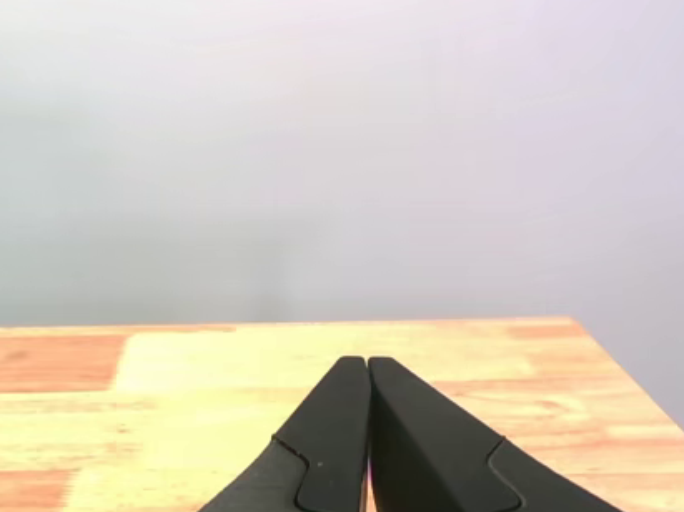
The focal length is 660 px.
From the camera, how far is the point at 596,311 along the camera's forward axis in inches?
45.29

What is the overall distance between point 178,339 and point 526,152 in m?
0.715

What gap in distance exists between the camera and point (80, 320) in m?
1.071

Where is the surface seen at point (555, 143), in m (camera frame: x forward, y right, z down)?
(1.034, 0.329, -0.174)

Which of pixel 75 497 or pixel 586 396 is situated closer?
pixel 75 497

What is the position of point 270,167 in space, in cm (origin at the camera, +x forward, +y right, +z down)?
(100.6, -11.1, -13.6)

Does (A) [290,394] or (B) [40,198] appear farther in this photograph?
(B) [40,198]

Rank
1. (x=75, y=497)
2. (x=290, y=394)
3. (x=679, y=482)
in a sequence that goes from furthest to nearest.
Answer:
(x=290, y=394)
(x=679, y=482)
(x=75, y=497)

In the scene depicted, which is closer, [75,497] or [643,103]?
[75,497]

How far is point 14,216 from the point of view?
3.265ft

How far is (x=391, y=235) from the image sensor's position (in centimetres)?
106.8

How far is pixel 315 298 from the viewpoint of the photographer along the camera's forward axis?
1.098 metres

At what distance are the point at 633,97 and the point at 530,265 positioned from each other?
0.302m

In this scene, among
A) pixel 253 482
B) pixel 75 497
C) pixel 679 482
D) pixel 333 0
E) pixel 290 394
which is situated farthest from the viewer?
pixel 333 0

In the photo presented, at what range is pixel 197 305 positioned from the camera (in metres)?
1.084

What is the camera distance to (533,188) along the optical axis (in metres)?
1.059

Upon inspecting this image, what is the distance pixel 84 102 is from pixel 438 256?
59.7cm

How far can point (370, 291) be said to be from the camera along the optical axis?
1103 millimetres

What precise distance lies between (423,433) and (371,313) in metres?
1.045

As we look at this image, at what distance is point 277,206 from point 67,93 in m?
0.348

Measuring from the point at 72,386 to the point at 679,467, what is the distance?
381 mm

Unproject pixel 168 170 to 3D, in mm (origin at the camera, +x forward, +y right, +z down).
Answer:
(993, -264, -130)

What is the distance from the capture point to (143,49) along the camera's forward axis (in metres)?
0.922
